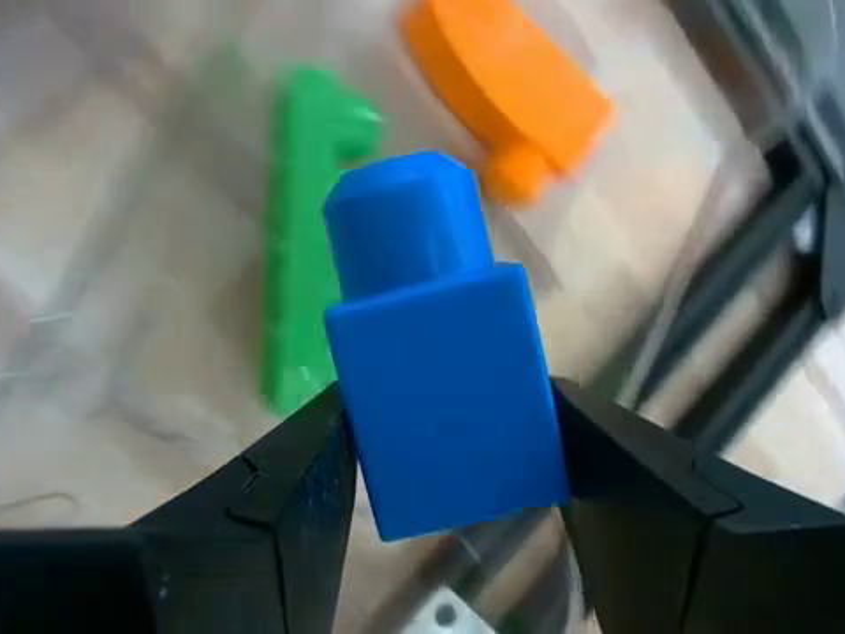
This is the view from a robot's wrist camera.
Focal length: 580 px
The physical length of the blue brick located at <437, 377> comes to roughly 6.0 centimetres.
The estimated width of the blue brick located at <437, 377> is 3.1 centimetres.
The blue brick located at <437, 377> lies at roughly 8.6 centimetres from the camera.
Relative to the camera, the green brick located at <301, 231> sits at a depth of 20.6 centimetres.
